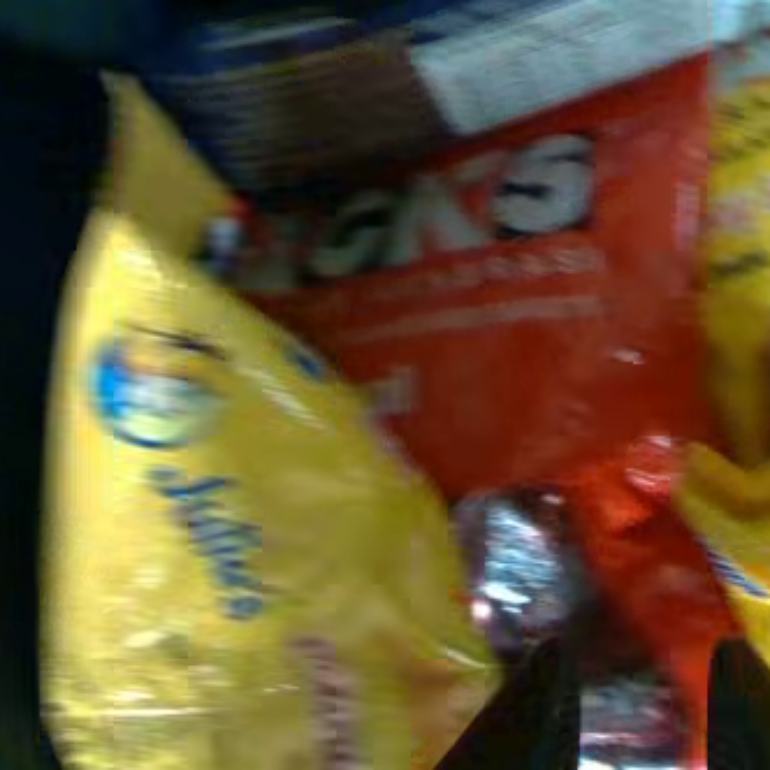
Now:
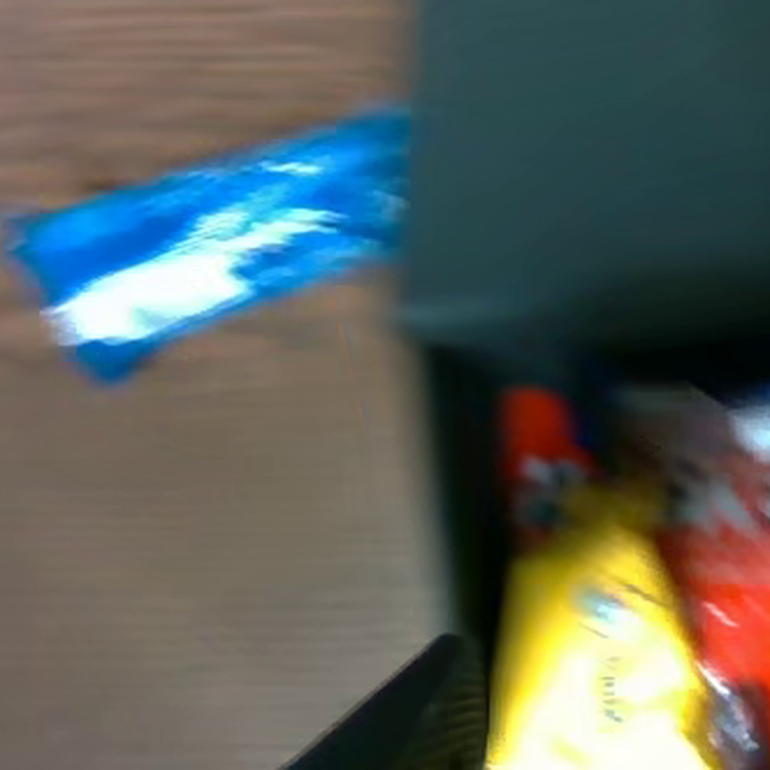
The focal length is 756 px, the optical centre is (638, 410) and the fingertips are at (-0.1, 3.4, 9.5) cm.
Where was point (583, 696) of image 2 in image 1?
[176, 560]
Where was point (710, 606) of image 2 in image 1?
[430, 376]
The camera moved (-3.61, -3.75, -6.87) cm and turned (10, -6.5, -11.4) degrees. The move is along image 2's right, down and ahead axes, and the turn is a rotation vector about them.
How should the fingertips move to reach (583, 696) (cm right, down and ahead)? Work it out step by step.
Same point in image 1: (176, 560)
Lens distortion: small
Without the rotation = (176, 560) rotated by (-10, 6.5, 11.4) degrees = (239, 602)
Parallax in x = 239 - 583 = -344 px
Pixels from centre = 239 - 638 = -399 px
Depth = (focal length * move right - pixels from centre * move ahead) / parallax = (756 * (-3.61) - (-399) * (-6.87)) / (-344) = (-2729.16 - 2741.13) / (-344) = -5470.29 / (-344) = 15.9 cm
Right of the camera = (x - centre x) * depth / focal length = (583 - 638) * 15.9 / 756 = -1.2 cm
Down from the camera = (y - centre y) * depth / focal length = (696 - 410) * 15.9 / 756 = 6.0 cm
Offset = (right, down, depth) - fingertips = (-1.2, 6.0, 15.9) - (-0.1, 3.4, 9.5) = (-1.1, 2.6, 6.4) cm
Would the fingertips close on that exact spot? no
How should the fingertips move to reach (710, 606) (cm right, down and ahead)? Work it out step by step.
Same point in image 1: (430, 376)
Lens distortion: small
Without the rotation = (430, 376) rotated by (-10, 6.5, 11.4) degrees = (517, 476)
Parallax in x = 517 - 710 = -193 px
Pixels from centre = 517 - 638 = -121 px
Depth = (focal length * move right - pixels from centre * move ahead) / parallax = (756 * (-3.61) - (-121) * (-6.87)) / (-193) = (-2729.16 - 831.27) / (-193) = -3560.43 / (-193) = 18.4 cm
Right of the camera = (x - centre x) * depth / focal length = (710 - 638) * 18.4 / 756 = 1.8 cm
Down from the camera = (y - centre y) * depth / focal length = (606 - 410) * 18.4 / 756 = 4.8 cm
Offset = (right, down, depth) - fingertips = (1.8, 4.8, 18.4) - (-0.1, 3.4, 9.5) = (1.9, 1.4, 8.9) cm
Would the fingertips close on that exact spot? no
